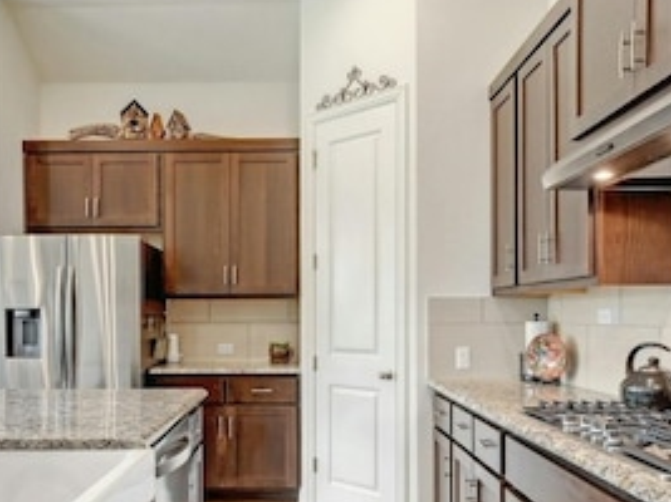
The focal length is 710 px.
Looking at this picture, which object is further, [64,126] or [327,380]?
[64,126]

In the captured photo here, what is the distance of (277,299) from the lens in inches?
206

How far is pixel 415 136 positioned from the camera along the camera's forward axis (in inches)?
153

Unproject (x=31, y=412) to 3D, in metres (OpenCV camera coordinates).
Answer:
(-1.01, 0.54, 2.23)

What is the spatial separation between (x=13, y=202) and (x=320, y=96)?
85.1 inches

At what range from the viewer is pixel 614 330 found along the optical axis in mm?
3034

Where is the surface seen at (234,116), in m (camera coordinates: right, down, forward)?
(-0.79, -1.00, 5.48)

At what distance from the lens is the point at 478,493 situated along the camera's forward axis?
2.68m

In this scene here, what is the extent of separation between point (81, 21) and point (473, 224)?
303cm

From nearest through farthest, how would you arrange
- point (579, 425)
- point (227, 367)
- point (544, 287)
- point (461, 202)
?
point (579, 425), point (544, 287), point (461, 202), point (227, 367)

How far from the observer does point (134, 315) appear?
14.0ft

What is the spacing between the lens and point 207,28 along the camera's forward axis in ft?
16.5

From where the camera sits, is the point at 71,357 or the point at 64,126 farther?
the point at 64,126

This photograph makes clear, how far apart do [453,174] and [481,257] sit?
1.53 ft

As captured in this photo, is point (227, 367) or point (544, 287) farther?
point (227, 367)

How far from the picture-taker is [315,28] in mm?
4538

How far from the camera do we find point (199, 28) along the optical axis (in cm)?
502

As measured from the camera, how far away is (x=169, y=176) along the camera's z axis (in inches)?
197

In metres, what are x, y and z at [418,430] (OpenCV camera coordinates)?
(0.43, 0.96, 3.71)

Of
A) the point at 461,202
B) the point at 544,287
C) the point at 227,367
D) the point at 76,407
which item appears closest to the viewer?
the point at 76,407

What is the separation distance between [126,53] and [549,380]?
12.1 feet

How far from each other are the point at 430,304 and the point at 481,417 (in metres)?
1.24

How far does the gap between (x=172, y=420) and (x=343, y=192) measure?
2307 millimetres
